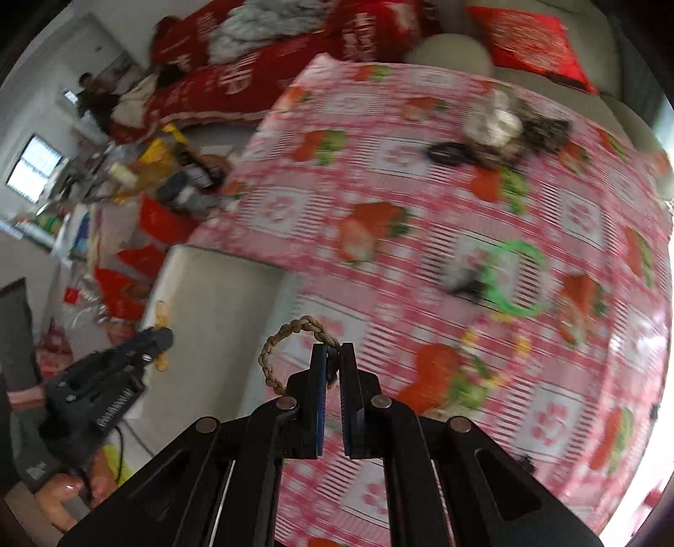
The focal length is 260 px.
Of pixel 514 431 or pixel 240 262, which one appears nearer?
pixel 514 431

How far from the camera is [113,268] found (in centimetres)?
56.6

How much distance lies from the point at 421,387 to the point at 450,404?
3.4cm

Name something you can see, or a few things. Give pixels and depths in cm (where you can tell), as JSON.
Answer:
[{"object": "strawberry tablecloth", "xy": [421, 210], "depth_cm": 26.6}, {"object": "tray", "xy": [210, 303], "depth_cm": 30.6}, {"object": "green bangle", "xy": [511, 277]}, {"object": "beaded bracelet", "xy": [493, 353]}, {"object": "brown braided bracelet", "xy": [284, 333]}]

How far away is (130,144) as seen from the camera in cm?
183.0

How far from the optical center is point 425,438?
64mm

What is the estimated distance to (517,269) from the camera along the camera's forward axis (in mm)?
215

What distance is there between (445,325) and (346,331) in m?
0.10

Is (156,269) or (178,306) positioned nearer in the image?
(178,306)

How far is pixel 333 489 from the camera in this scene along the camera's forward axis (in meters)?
0.20

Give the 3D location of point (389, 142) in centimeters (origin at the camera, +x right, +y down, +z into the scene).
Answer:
(8.2, -20.2, 31.3)

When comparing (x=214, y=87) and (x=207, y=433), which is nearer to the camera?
(x=207, y=433)

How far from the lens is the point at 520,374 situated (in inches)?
7.30

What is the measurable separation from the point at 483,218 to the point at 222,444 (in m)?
0.30

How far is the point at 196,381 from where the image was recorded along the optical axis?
278mm

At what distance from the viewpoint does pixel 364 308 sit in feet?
0.83

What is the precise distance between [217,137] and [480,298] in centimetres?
171.6

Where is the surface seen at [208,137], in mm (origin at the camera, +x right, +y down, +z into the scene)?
(-811, -995, 1376)
